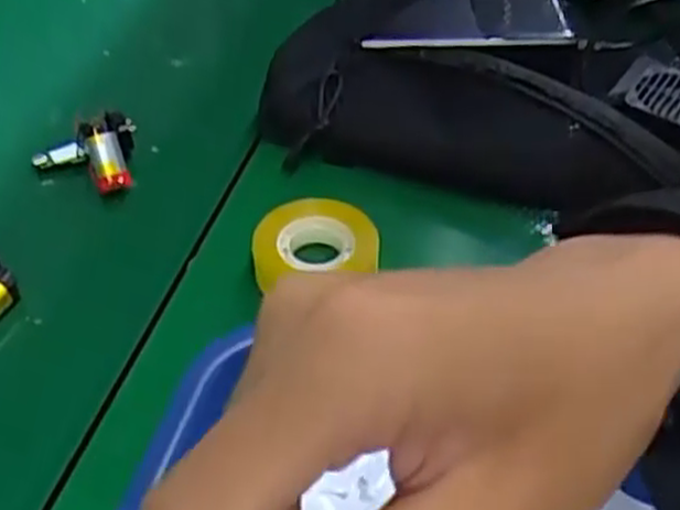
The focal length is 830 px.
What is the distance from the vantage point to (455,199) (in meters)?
0.438

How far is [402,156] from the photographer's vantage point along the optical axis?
0.441 meters

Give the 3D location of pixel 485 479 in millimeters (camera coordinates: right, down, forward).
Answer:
(27, 41, 151)

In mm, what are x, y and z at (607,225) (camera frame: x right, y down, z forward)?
(74, -8, 228)

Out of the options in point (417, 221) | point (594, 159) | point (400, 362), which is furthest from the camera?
point (417, 221)

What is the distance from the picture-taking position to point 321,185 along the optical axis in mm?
450

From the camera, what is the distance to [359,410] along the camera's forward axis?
138 mm

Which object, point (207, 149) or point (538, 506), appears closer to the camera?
point (538, 506)

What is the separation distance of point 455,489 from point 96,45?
1.457ft

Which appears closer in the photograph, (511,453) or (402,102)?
(511,453)

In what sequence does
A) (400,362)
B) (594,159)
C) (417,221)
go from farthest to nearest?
(417,221) → (594,159) → (400,362)

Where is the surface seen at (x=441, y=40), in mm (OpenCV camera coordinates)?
(55, -117, 450)

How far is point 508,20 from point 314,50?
125 mm

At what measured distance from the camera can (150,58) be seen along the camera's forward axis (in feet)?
1.689

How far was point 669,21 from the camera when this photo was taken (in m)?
0.462

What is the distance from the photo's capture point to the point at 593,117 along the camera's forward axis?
0.391 m

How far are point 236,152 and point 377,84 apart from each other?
8.7 centimetres

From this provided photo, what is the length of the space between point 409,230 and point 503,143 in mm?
68

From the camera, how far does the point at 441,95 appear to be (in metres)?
0.429

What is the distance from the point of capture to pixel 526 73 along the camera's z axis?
409mm

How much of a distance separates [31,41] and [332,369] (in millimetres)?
447

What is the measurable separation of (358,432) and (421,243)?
31.6cm

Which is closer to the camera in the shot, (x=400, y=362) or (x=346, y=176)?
(x=400, y=362)
